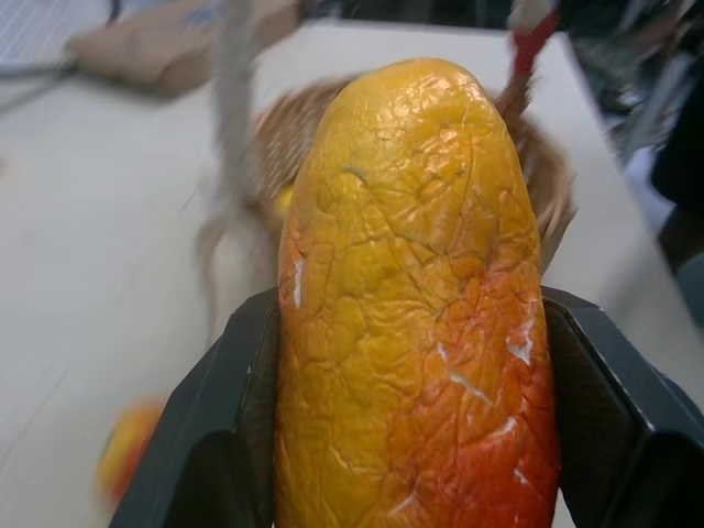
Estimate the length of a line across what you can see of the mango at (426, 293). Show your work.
Physical size ≈ 4.5 cm
Edges: (279, 293), (540, 293)
Size in pixels = 540 - 279 = 261 px
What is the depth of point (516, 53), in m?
0.253
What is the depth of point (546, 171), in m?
0.271
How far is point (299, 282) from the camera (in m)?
0.074
